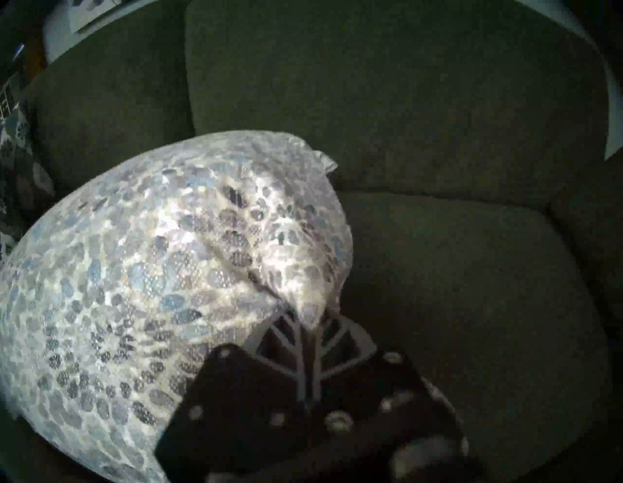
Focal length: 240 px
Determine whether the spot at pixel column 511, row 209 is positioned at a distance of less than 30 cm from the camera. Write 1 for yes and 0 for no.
0
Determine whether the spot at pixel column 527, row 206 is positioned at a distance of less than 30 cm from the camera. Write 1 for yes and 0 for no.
0
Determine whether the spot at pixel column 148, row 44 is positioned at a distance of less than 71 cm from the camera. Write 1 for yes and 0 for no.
1
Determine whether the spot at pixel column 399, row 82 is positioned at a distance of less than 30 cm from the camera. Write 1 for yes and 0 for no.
0
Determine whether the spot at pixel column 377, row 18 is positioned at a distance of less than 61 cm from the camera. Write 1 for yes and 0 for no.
1
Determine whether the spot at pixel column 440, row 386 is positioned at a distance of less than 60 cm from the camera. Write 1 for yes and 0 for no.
1
